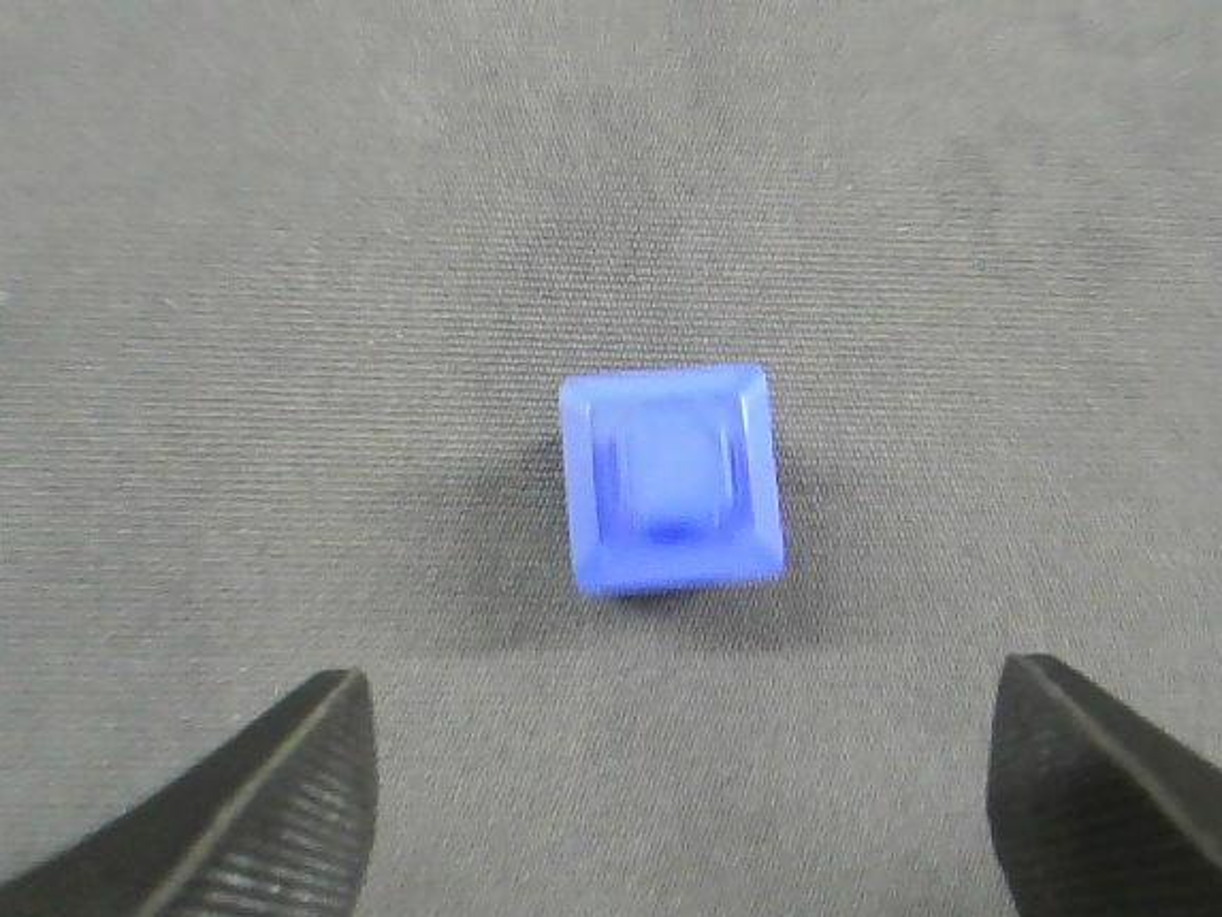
The estimated width of the blue block located at 672,495 is 4.4 cm.
